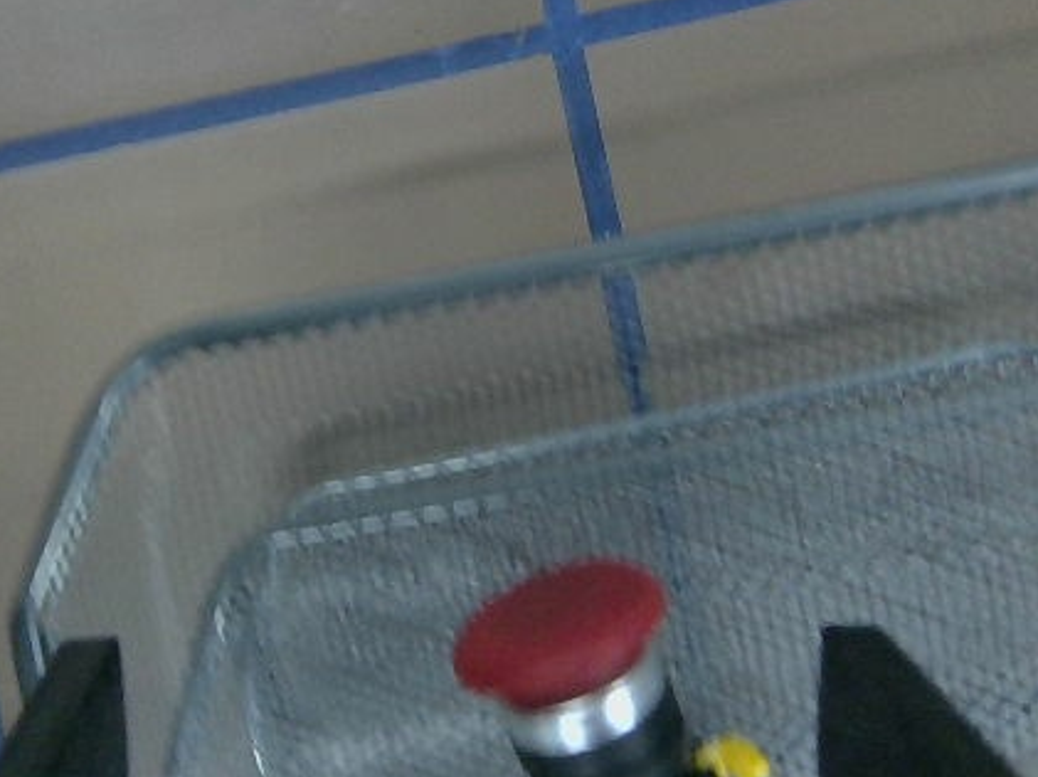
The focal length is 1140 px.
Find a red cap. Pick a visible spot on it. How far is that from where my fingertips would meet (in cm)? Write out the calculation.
Where the fingertips would meet: pixel (466, 667), depth ~ 16.0 cm
Red cap: pixel (575, 627), depth ~ 21.6 cm
Forward = object depth - fingertip depth = 21.6 - 16.0 = 5.6 cm
Right of the fingertips ~ 2.5 cm
Down from the fingertips ~ 1.4 cm
Distance = sqrt(forward**2 + right**2 + down**2) = sqrt(5.6**2 + 2.5**2 + 1.4**2) = 6.3 cm
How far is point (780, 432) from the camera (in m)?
0.35
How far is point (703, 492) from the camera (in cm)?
35.2
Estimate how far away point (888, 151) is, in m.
0.36
